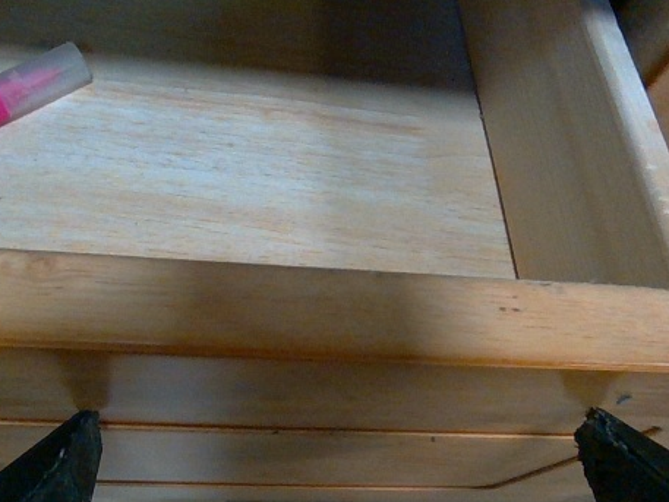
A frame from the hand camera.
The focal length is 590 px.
What's the distance to pixel [119, 138] from the camera position? Roughly is fine. Use a full sentence.
Answer:
The estimated depth of pixel [119, 138] from the camera is 8 inches.
Tell me how far into the scene pixel [109, 354] sits, measured from the camera. Roughly is fine. Use a full sentence.
Answer:
In camera coordinates, pixel [109, 354] has a depth of 3 inches.
What's the depth of pixel [656, 425] in this frame? Roughly is fine. Use a full sentence.
Answer:
Pixel [656, 425] has a depth from the camera of 4 inches.
How far away does pixel [19, 302] sit from the point where this was shot? Roughly is fine. Use a full sentence.
Answer:
In camera coordinates, pixel [19, 302] has a depth of 3 inches.
Of pixel [255, 155] and pixel [658, 154], which has the smaller depth? Use a full sentence.
Answer:
When pixel [255, 155] and pixel [658, 154] are compared by distance to the camera, the closer is pixel [658, 154].
Estimate depth: pixel [46, 460]. Roughly is fine. Use a full sentence.
Answer:
The estimated depth of pixel [46, 460] from the camera is 3 inches.
Find the distance between pixel [656, 425] and pixel [255, 155]. Roughly is fine. Use a full sentence.
Answer:
The actual distance between pixel [656, 425] and pixel [255, 155] is close to 6 inches.
